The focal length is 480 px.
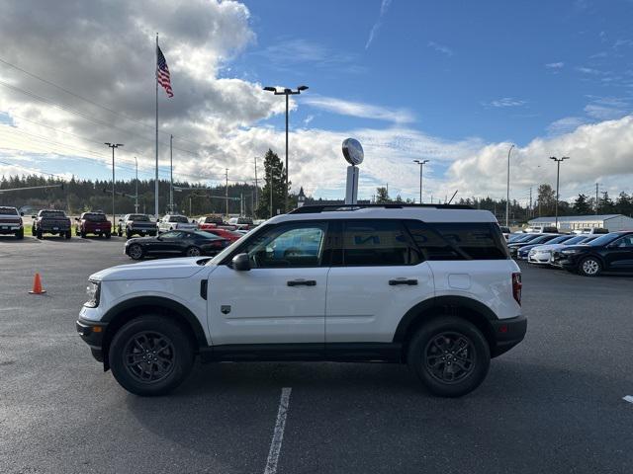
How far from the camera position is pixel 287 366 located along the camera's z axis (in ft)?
19.0

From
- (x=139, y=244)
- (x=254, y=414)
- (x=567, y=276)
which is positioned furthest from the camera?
(x=139, y=244)

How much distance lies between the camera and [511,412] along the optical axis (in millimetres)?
4430

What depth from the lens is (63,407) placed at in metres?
4.51

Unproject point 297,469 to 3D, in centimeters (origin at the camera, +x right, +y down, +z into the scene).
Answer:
(-14, 164, 339)

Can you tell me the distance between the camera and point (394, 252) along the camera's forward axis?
15.8 feet

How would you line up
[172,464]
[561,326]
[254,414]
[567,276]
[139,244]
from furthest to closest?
[139,244]
[567,276]
[561,326]
[254,414]
[172,464]

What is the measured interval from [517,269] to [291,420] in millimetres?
2638

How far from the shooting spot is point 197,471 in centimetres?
338

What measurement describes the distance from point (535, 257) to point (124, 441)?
18.8m

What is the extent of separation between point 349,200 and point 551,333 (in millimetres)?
4794

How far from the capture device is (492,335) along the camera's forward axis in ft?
16.0

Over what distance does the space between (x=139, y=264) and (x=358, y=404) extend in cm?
271

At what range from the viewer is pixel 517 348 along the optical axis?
6574mm

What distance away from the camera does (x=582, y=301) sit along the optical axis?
1055 cm

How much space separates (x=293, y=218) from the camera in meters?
4.93

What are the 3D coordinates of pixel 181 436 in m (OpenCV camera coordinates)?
(-1.09, 1.62, 3.91)

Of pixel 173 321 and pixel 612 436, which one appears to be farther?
pixel 173 321

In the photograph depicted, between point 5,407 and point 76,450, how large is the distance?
1.34 metres

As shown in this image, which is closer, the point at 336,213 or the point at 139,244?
the point at 336,213

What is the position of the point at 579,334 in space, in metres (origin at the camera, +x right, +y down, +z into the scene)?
(4.02, 1.49, 7.40)

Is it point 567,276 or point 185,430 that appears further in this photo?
point 567,276

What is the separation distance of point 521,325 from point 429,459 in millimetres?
1956
